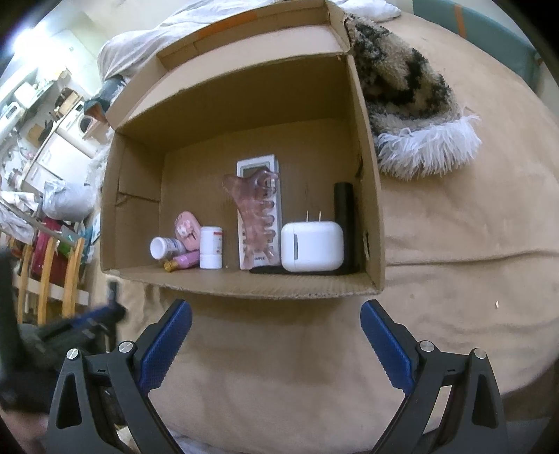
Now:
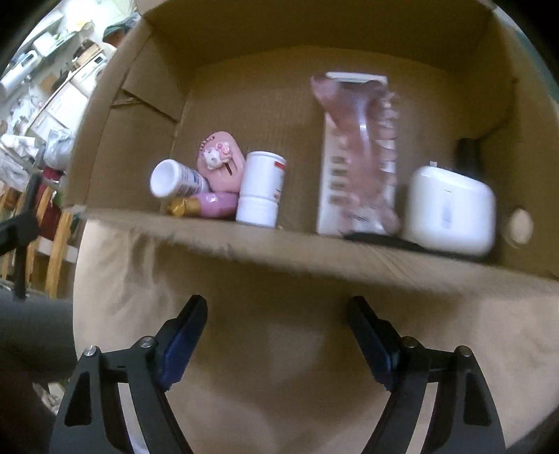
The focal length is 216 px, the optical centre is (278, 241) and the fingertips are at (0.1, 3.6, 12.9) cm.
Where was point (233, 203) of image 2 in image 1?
[197, 258]
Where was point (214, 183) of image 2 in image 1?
[187, 245]
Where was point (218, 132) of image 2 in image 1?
[184, 212]
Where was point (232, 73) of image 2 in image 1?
[186, 160]
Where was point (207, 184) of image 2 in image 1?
[183, 246]
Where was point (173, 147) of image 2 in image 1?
[160, 221]
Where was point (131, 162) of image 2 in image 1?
[137, 240]
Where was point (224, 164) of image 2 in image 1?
[190, 234]
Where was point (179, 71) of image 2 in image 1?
[151, 165]
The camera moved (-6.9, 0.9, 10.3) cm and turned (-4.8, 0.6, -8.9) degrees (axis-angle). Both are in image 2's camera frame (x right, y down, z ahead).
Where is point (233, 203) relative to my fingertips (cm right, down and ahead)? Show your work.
In image 1: (197, 258)
Lens distortion: too large to triangulate
Estimated depth ≈ 13.8 cm
Right of the camera = (x − centre x) × depth / focal length = (233 − 278) × 13.8 / 216 = -2.9 cm
Down from the camera = (y − centre y) × depth / focal length = (203 − 241) × 13.8 / 216 = -2.4 cm
From the fingertips = (right, down, depth) − fingertips = (-2.9, -2.4, 13.8) − (0.1, 3.6, 12.9) = (-3.0, -6.0, 0.9) cm
Would the fingertips close on that exact spot? no
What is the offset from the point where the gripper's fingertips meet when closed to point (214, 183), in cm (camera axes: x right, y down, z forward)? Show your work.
In image 1: (187, 245)
Lens distortion: too large to triangulate
Estimated depth ≈ 14.6 cm
Right of the camera ≈ -4.6 cm
Down from the camera ≈ -4.2 cm
From the fingertips = (right, down, depth) − fingertips = (-4.6, -4.2, 14.6) − (0.1, 3.6, 12.9) = (-4.7, -7.8, 1.7) cm
Would the fingertips close on that exact spot? no
